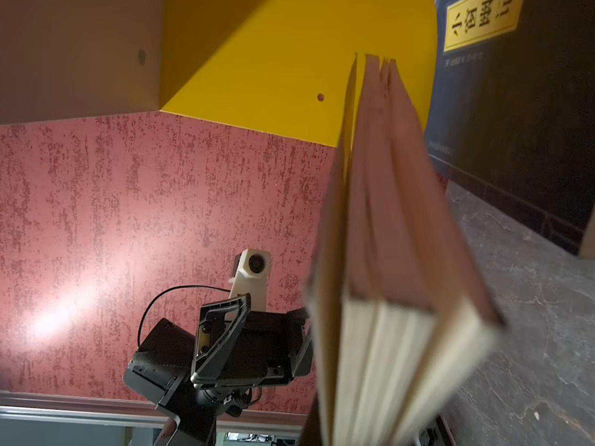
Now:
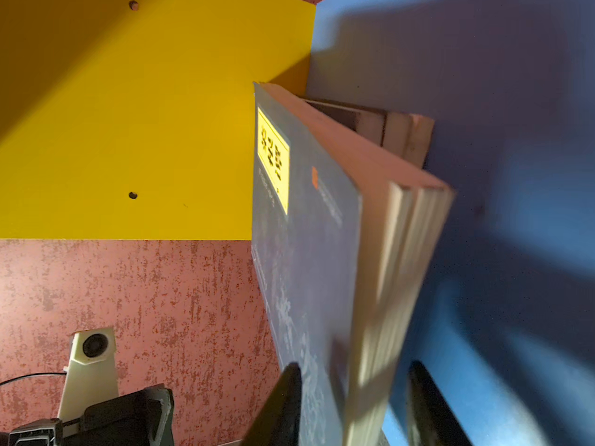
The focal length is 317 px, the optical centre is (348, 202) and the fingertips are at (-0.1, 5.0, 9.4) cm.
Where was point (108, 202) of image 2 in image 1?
[301, 101]
